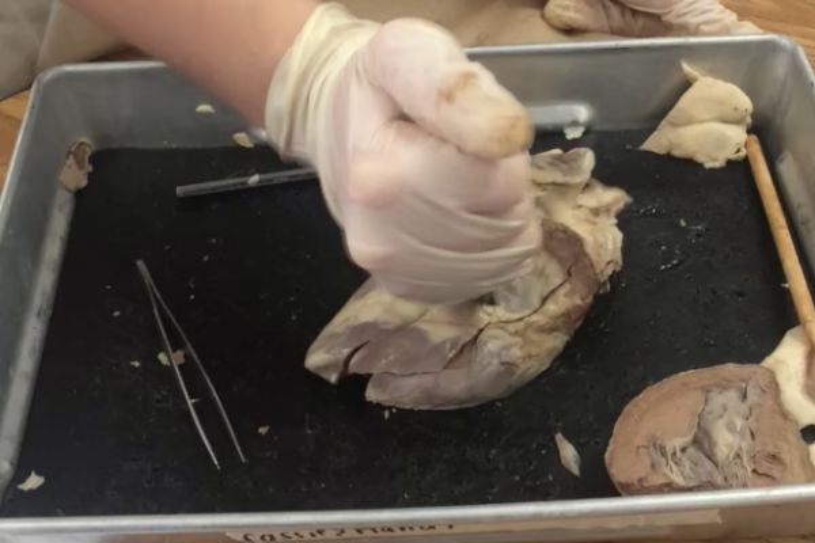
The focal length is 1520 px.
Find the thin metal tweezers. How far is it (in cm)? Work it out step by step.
Location: (177, 371)
Opposite edges: (139, 259), (242, 460)
Size in pixels = √((242 − 139)² + (460 − 259)²) = 226 px
Actual size ≈ 10.5 cm
Distance from the camera = focal length × actual size ÷ size in pixels = 1520 × 10.5 ÷ 226 = 70.6 cm
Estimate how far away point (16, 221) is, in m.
0.72
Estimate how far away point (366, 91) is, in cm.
54.5
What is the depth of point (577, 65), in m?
0.76
